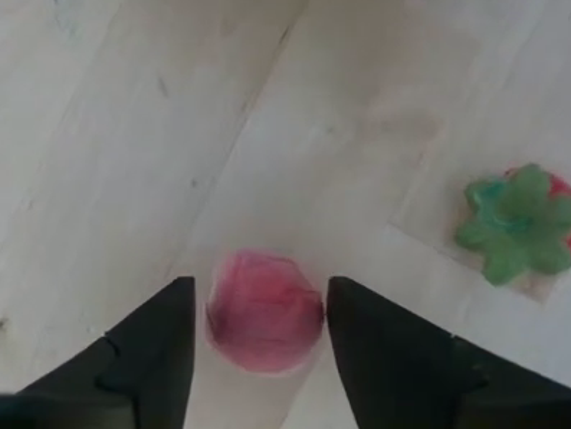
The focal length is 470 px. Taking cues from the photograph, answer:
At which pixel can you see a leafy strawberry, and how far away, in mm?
(521, 223), 118 mm

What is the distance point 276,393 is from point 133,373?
2.94 inches

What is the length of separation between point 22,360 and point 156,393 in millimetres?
79

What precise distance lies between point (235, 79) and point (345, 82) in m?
0.030

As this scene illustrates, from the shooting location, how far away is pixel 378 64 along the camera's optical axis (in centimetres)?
13.2

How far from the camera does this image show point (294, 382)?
0.128 metres

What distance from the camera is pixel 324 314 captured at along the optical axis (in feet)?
0.403

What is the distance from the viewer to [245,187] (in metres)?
0.128

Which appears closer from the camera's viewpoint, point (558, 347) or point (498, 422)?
point (498, 422)

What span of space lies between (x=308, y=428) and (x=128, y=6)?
0.127m

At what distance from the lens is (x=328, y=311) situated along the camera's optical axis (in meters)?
0.107

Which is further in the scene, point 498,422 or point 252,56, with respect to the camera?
point 252,56

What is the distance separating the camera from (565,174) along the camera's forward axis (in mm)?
135

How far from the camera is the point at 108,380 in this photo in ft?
0.190

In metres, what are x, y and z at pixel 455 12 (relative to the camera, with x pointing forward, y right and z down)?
(0.134, 0.045, -0.055)

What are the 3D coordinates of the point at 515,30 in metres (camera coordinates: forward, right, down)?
(0.135, 0.061, -0.050)

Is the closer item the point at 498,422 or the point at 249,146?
the point at 498,422

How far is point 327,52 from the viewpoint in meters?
0.131
